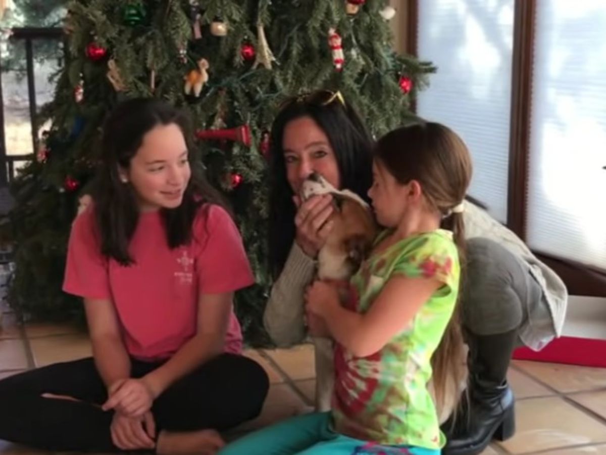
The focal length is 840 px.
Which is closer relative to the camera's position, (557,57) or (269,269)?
(269,269)

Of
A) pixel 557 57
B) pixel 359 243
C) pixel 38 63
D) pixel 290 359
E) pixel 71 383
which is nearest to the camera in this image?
pixel 359 243

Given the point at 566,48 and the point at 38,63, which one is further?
the point at 38,63

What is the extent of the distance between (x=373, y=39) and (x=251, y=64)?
0.40 m

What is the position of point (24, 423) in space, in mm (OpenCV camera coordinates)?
(-619, 436, 1865)

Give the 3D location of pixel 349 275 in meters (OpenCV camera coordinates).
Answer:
(0.09, 0.09, 1.61)

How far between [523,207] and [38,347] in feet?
5.94

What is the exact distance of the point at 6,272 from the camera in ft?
11.8

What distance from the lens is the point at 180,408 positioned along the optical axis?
1.87 metres

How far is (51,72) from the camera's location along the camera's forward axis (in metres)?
3.83

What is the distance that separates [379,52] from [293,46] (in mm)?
295

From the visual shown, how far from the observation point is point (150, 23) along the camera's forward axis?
2473mm

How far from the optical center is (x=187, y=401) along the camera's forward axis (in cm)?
186

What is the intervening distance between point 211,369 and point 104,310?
276 millimetres

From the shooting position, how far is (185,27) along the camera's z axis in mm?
2393

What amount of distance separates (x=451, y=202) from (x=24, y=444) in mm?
1131

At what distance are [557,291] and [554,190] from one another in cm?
120

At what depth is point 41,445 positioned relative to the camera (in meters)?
1.89

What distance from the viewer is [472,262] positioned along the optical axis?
1812 millimetres

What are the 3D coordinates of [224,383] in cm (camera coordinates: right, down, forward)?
(-18, 35, 189)

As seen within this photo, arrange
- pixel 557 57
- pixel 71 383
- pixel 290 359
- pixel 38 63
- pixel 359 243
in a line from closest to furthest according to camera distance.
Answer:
1. pixel 359 243
2. pixel 71 383
3. pixel 290 359
4. pixel 557 57
5. pixel 38 63

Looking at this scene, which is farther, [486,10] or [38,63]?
[38,63]

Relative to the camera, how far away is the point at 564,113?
2.99 metres
